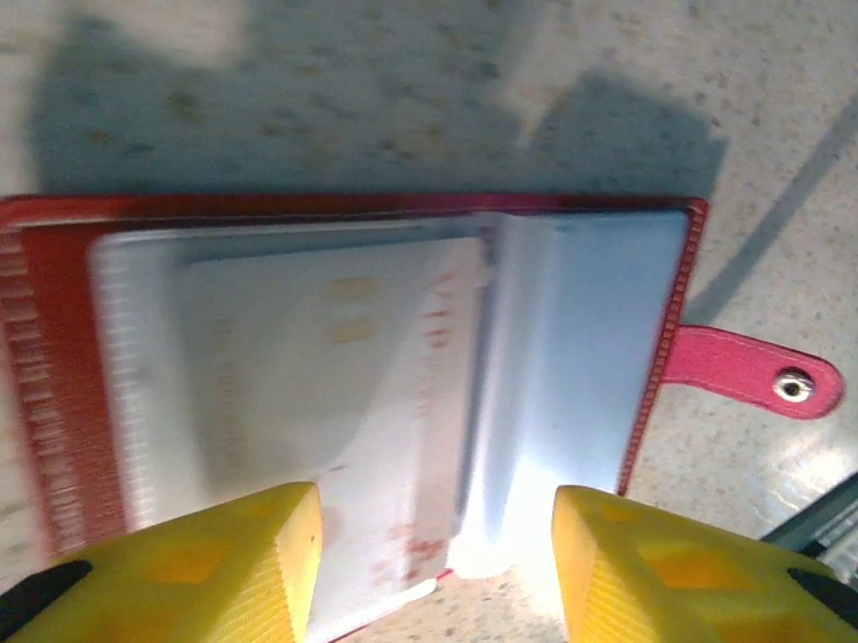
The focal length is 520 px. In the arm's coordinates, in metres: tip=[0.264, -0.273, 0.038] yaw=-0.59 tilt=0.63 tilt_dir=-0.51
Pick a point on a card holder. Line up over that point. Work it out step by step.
Card holder: pixel (362, 389)
Spot straight below the gripper: (389, 464)
Error right in the picture ≈ -0.004 m
Error up in the picture ≈ 0.019 m
Picture right, in the arm's axes = (cos(yaw), sin(yaw)) = (cos(-0.59), sin(-0.59)) = (0.831, -0.556)
Picture up, in the arm's axes = (-sin(yaw), cos(yaw)) = (0.556, 0.831)
Move = error right × picture right + error up × picture up = -0.004 × (0.831, -0.556) + 0.019 × (0.556, 0.831) = (0.007, 0.018) m
New position = tip + move = (0.264, -0.273) + (0.007, 0.018) = (0.271, -0.255) m
Distance to move = √(0.007² + 0.018²) = 0.019 m
Lined up already (within 0.02 m)? 0.019 < 0.02, so yes
